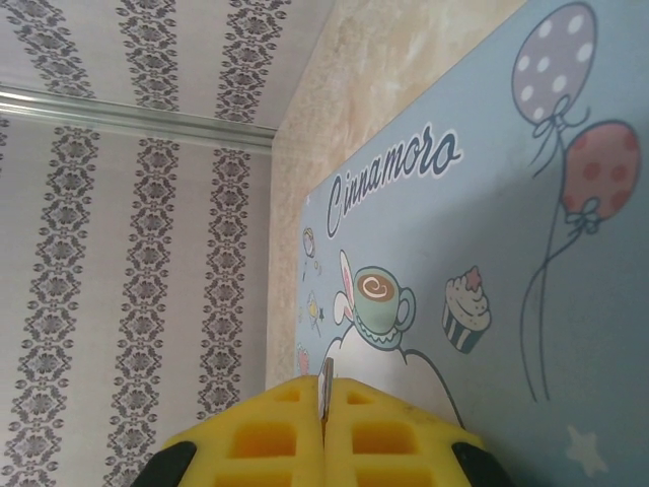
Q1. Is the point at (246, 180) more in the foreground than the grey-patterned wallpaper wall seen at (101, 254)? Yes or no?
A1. no

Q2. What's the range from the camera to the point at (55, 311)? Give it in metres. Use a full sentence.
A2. The distance between the lens and the point at (55, 311) is 0.632 metres.

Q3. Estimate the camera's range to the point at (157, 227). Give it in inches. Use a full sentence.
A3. The point at (157, 227) has a depth from the camera of 27.9 inches.

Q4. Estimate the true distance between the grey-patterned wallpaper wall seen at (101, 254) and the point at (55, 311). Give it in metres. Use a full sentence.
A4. Measured in 3D, the distance from the grey-patterned wallpaper wall seen at (101, 254) to the point at (55, 311) is 0.114 metres.

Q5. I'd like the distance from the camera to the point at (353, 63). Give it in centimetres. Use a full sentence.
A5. Along the camera's viewing axis, the point at (353, 63) is 36.0 centimetres out.

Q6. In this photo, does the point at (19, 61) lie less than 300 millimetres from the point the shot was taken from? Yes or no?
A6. no

